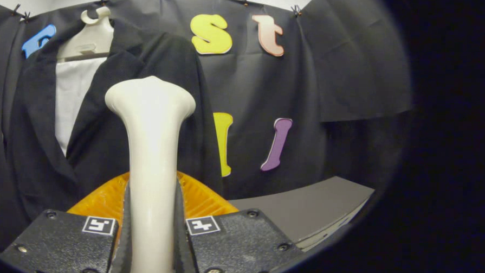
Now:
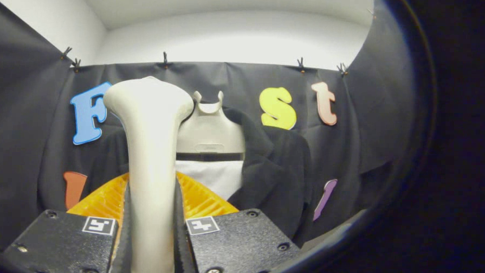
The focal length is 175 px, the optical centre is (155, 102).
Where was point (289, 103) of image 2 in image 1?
[224, 29]
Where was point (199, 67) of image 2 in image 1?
[132, 0]
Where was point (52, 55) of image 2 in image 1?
[4, 14]
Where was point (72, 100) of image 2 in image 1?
[23, 46]
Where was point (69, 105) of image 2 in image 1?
[21, 52]
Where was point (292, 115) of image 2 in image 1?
[227, 40]
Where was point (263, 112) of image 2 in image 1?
[194, 34]
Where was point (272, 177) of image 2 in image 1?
[121, 63]
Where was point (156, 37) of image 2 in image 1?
out of view
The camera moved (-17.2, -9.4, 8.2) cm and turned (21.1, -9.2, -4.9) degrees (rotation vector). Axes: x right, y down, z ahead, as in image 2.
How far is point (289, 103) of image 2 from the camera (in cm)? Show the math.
Match in image 1: (224, 29)
Lens distortion: too large to triangulate
Depth by eye ≈ 64.6 cm
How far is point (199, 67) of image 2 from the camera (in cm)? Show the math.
Match in image 1: (132, 0)
Lens distortion: too large to triangulate
Depth by eye ≈ 87.7 cm
